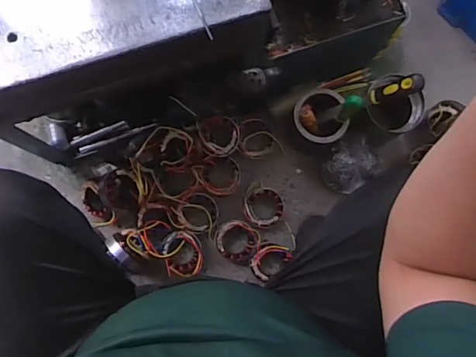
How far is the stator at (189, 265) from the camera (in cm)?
93.5
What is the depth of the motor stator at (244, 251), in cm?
95.1
